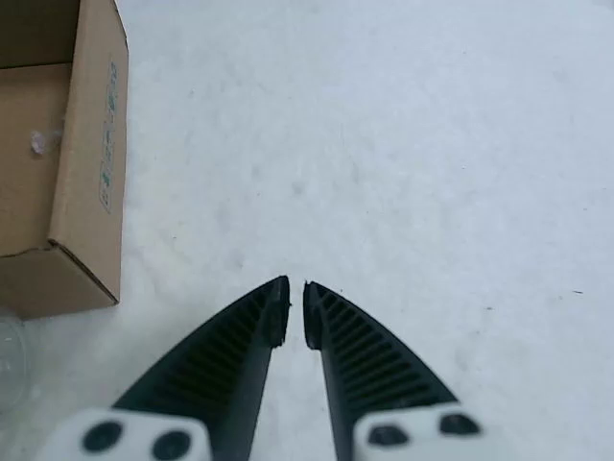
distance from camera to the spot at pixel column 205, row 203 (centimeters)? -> 19.8
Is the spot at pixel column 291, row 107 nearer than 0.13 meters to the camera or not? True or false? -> false
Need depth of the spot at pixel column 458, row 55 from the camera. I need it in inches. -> 10.0
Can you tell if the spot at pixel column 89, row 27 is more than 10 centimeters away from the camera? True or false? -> true
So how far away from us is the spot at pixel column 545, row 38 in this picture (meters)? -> 0.267
